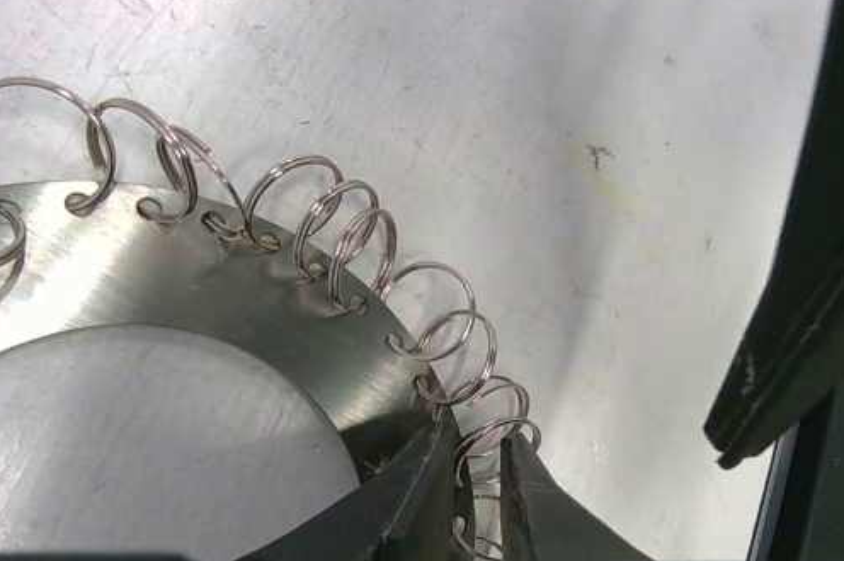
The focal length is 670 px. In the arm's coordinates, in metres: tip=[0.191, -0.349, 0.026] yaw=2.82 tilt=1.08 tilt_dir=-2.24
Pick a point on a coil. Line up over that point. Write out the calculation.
Coil: at (177, 145)
Where the gripper would land: (447, 441)
Offset right in the picture ≈ -0.062 m
Offset up in the picture ≈ 0.057 m
Picture right, in the arm's axes = (cos(yaw), sin(yaw)) = (cos(2.82), sin(2.82)) = (-0.949, 0.316)
Picture up, in the arm's axes = (-sin(yaw), cos(yaw)) = (-0.316, -0.949)
Move = offset right × picture right + offset up × picture up = -0.062 × (-0.949, 0.316) + 0.057 × (-0.316, -0.949) = (0.041, -0.074) m
Goal = tip + move = (0.191, -0.349) + (0.041, -0.074) = (0.232, -0.423) m
Distance to move = √(0.041² + (-0.074)²) = 0.085 m
Lined up to begin with (within 0.02 m)? 0.085 ≥ 0.02, so no
